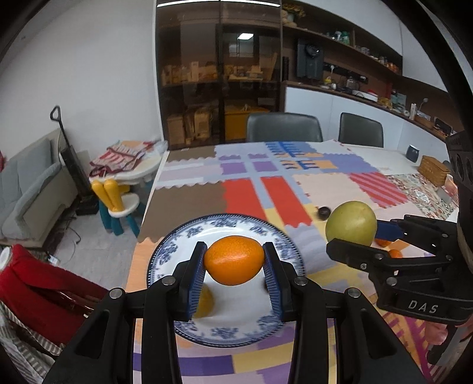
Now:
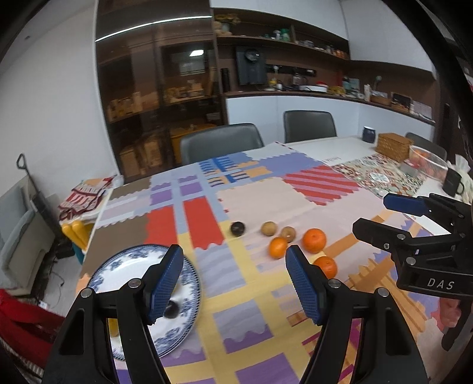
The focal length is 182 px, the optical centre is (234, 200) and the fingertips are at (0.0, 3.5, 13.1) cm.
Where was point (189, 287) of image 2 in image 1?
[292, 262]
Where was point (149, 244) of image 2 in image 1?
[235, 213]
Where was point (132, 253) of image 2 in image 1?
[215, 221]
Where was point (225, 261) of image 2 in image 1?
[316, 242]
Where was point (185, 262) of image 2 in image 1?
[283, 237]
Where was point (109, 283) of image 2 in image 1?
[185, 251]
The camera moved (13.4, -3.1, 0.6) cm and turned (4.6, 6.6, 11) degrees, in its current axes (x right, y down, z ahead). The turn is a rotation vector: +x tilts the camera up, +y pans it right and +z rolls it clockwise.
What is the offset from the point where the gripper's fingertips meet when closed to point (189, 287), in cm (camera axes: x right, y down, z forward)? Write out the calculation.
Same point in image 1: (292, 262)
Lens distortion: too large to triangulate
Depth by eye ≈ 23.3 cm
Right of the camera ≈ -6.3 cm
Down from the camera ≈ 12.3 cm
From the fingertips = (right, down, depth) − fingertips = (-6.3, 12.3, 23.3) − (0.0, 3.5, 13.1) = (-6.3, 8.8, 10.2) cm
Between the fingers? no
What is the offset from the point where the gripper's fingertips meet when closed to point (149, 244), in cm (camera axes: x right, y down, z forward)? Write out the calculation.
Same point in image 1: (235, 213)
Lens distortion: too large to triangulate
Depth by eye ≈ 30.8 cm
Right of the camera ≈ -15.9 cm
Down from the camera ≈ 8.1 cm
From the fingertips = (right, down, depth) − fingertips = (-15.9, 8.1, 30.8) − (0.0, 3.5, 13.1) = (-15.9, 4.6, 17.7) cm
Between the fingers? no
